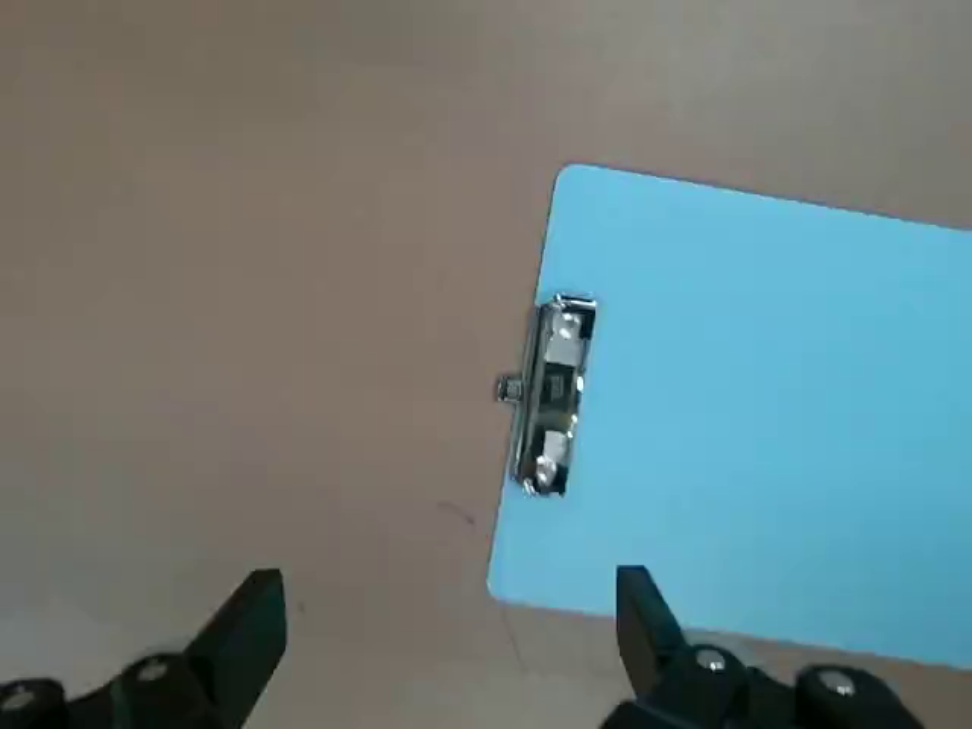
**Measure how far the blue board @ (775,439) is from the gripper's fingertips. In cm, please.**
20.6 centimeters

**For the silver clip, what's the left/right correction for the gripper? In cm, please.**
3.5 centimeters right

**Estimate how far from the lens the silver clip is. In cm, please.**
28.2 centimeters

